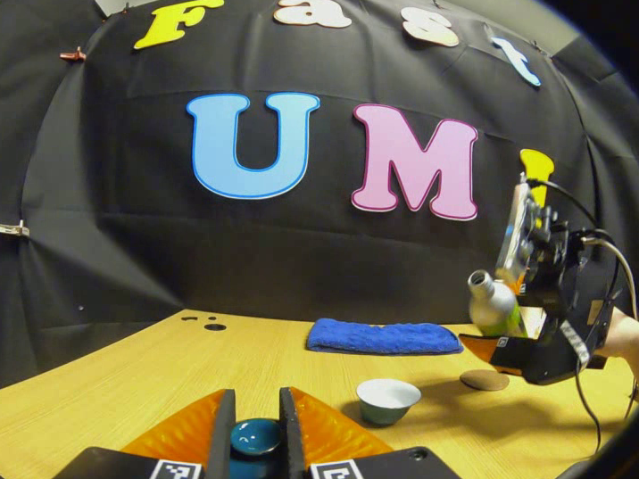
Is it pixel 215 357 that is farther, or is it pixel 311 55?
pixel 311 55

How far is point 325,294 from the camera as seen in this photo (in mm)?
756

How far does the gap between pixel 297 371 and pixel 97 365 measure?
343 mm

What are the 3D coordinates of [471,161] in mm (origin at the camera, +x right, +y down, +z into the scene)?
(448, -254, 716)

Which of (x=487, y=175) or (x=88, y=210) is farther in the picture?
(x=487, y=175)

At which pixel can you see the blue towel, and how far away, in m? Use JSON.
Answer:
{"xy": [382, 336], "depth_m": 0.610}

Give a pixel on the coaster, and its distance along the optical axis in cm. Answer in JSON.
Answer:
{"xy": [484, 379], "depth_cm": 39.5}

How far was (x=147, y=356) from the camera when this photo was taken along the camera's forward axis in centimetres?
39.6

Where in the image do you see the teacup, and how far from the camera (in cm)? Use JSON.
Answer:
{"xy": [387, 399], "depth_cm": 31.0}

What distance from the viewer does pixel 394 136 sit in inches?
27.31

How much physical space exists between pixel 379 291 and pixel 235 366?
0.456 metres

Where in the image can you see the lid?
(255,437)

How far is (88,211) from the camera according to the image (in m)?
0.594

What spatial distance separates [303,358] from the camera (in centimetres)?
52.2

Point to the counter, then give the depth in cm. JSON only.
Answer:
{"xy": [153, 370], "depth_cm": 34.7}

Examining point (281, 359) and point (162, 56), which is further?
point (162, 56)

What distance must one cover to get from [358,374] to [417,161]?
23.12 inches

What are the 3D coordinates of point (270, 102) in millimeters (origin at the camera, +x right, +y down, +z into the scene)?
(-106, -408, 659)

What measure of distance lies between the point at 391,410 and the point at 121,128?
93.9cm

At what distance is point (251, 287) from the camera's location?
0.744 metres

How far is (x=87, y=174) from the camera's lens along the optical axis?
588mm

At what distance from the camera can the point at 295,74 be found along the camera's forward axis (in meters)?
0.661
